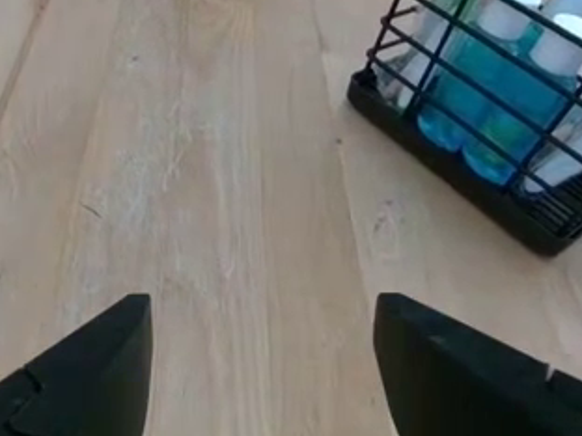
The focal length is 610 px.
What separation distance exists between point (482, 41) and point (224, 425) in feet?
0.723

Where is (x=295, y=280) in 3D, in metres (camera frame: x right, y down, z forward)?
(0.001, 0.029, 0.283)

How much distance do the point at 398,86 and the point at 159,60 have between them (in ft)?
0.477

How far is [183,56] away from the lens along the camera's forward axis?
0.379 m

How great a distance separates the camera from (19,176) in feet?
0.912

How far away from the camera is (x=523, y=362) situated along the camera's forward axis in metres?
0.081

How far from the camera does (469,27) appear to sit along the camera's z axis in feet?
1.037

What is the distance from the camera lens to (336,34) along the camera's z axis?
447 mm

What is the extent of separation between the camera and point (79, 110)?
319 millimetres

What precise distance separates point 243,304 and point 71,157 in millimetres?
117

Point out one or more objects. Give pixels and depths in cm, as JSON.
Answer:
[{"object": "caddy", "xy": [538, 99], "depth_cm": 31.1}]

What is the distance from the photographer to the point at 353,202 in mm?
329

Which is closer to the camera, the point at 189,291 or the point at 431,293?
the point at 189,291

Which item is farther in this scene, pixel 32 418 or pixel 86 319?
pixel 86 319

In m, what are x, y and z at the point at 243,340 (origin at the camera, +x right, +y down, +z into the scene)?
(-0.021, 0.051, 0.254)

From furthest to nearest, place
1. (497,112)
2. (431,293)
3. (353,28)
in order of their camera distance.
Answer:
(353,28) > (497,112) > (431,293)

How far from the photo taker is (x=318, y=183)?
0.332m

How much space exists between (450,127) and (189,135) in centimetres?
14.6
